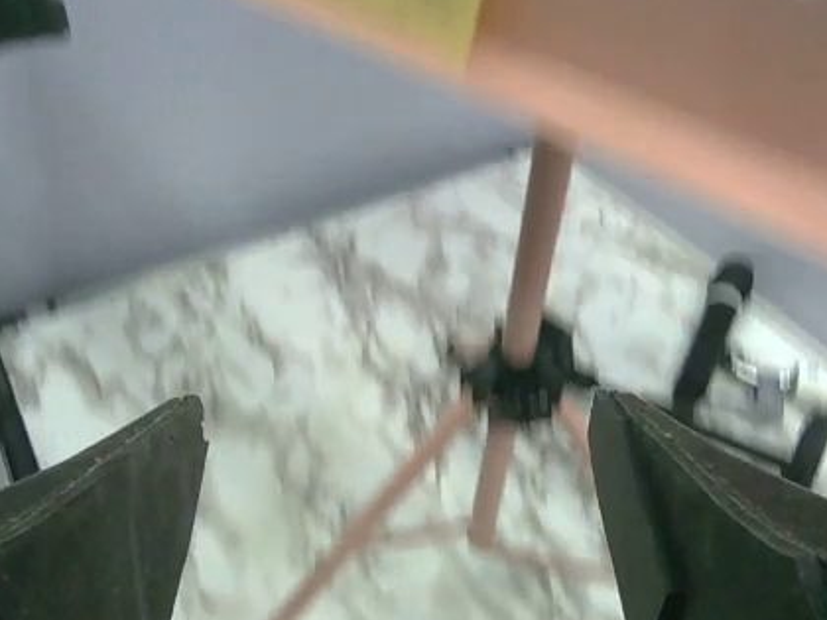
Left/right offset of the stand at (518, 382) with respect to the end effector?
Right: 5.5 centimetres
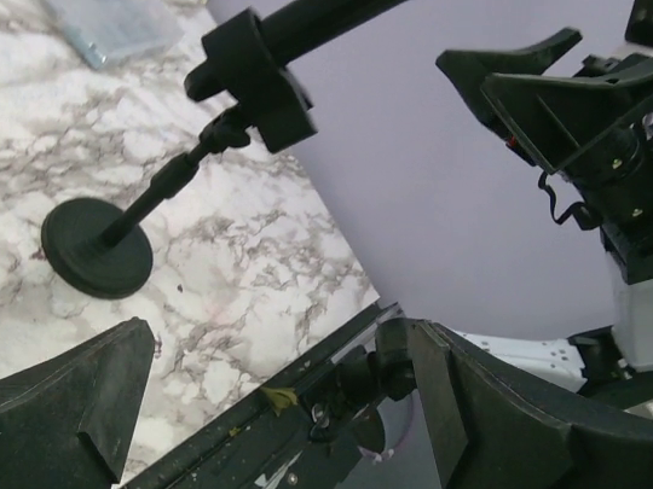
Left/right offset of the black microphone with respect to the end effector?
Right: 3.4 centimetres
